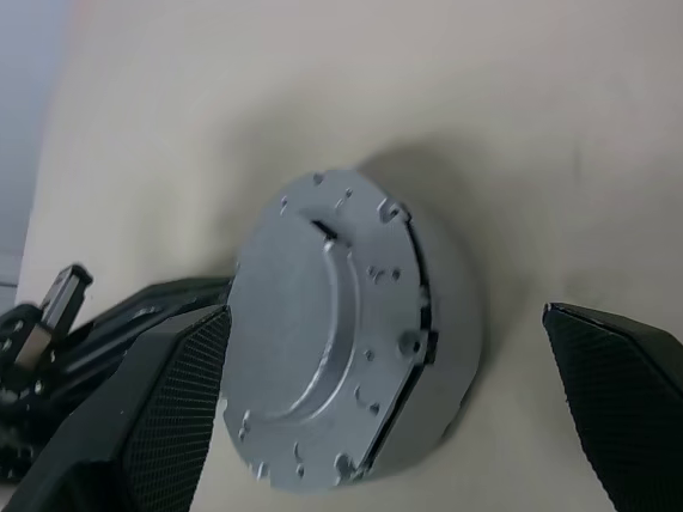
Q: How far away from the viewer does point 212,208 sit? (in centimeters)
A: Approximately 26.0 cm.
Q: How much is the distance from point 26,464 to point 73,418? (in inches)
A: Approximately 6.0 in.
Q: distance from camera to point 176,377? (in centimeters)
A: Approximately 7.0 cm.
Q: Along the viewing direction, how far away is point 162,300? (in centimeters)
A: Approximately 16.6 cm.
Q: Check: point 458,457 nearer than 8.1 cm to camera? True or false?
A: False.
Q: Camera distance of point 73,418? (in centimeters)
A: Approximately 6.0 cm.
